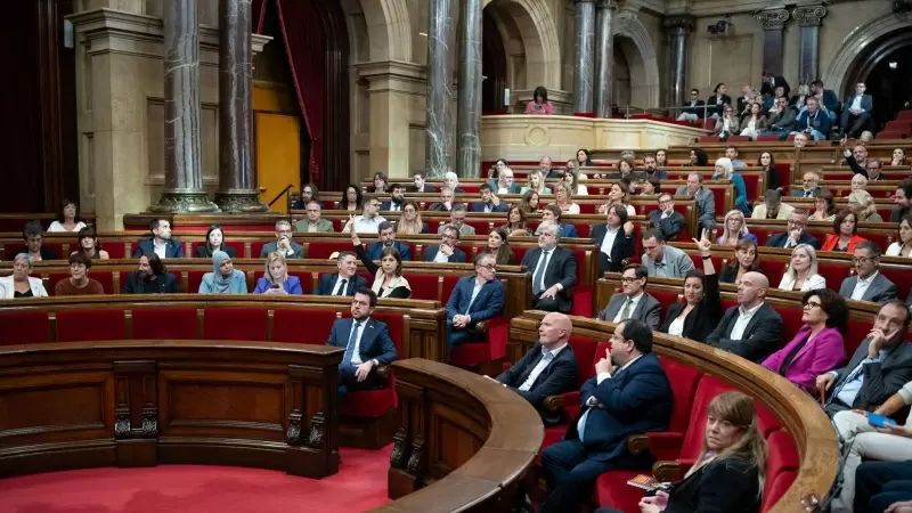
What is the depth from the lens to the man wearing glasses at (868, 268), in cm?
451.6
